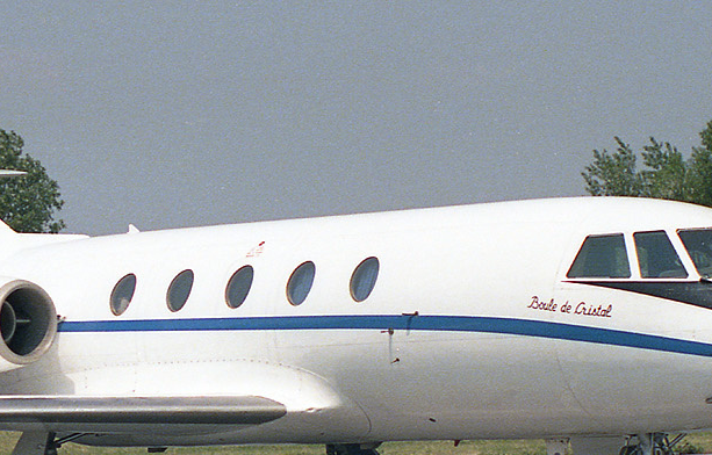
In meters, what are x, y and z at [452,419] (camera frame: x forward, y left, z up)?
(17.62, -0.91, -1.82)

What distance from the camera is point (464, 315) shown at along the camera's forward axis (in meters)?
17.0

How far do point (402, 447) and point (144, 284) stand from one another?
2124cm

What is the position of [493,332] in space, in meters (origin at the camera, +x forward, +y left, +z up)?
(16.76, -1.23, -0.94)

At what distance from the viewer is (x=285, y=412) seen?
1835cm

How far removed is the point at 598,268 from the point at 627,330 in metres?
0.72

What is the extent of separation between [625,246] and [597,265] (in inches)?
11.4

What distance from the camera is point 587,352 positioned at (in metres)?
16.2

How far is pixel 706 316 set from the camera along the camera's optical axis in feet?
51.3

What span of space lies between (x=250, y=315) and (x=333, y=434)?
1.49 meters

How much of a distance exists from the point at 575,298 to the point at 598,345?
50cm

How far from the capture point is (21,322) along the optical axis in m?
21.3

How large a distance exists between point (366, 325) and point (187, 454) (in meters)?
25.1

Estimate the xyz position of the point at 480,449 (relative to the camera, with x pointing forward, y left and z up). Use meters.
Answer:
(39.83, -2.65, -4.75)

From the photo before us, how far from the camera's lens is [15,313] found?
21.4 meters

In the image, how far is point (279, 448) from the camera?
140 feet

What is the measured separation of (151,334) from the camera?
787 inches

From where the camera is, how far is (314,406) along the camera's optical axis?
18.4 metres
